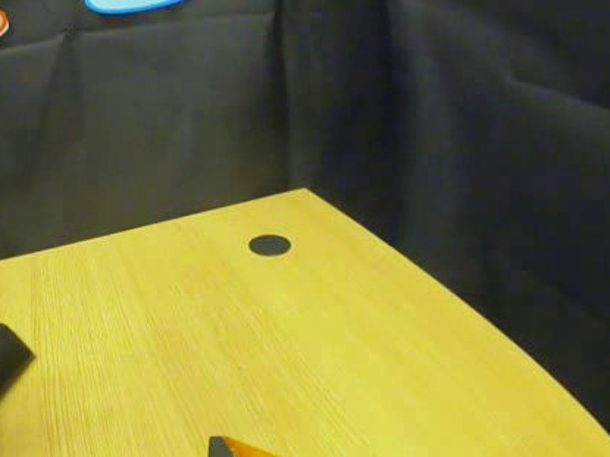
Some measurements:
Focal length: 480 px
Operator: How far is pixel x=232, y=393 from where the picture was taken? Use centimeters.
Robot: about 36.4cm
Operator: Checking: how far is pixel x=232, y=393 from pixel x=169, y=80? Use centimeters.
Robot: about 50.1cm
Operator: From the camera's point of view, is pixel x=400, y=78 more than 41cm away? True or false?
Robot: true
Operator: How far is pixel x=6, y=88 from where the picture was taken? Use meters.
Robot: about 0.537m
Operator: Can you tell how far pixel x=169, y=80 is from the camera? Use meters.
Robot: about 0.653m
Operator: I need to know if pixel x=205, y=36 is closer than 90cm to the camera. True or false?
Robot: true
